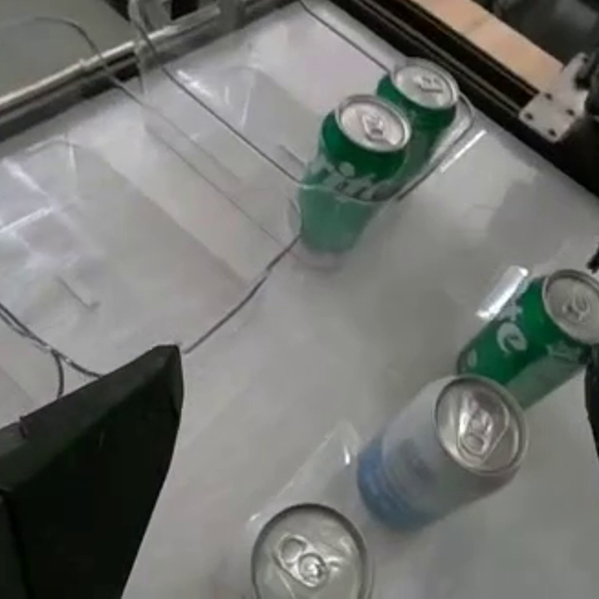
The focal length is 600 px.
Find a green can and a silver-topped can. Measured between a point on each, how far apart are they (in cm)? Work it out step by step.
Green can: at (524, 352), depth ≈ 38.7 cm
Silver-topped can: at (444, 455), depth ≈ 30.0 cm
Offset across the image ≈ 8.0 cm
Depth offset = 38.7 - 30.0 = 8.7 cm
Straight-line distance = √(offset across the image² + depth offset²) = √(8.0² + 8.7²) = 11.8 cm
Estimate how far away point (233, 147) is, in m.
0.538
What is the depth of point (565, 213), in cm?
61.1
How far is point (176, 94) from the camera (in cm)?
55.5
